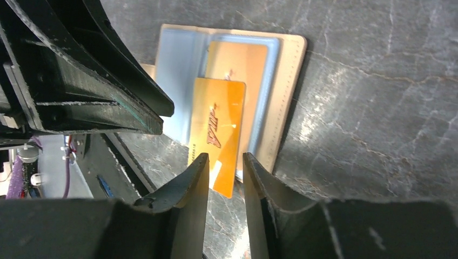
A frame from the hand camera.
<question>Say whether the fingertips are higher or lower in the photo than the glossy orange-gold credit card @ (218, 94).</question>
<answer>lower</answer>
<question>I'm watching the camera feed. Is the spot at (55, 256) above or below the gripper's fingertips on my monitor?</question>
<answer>below</answer>
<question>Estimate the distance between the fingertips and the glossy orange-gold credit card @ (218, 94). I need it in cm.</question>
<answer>~5.1 cm</answer>
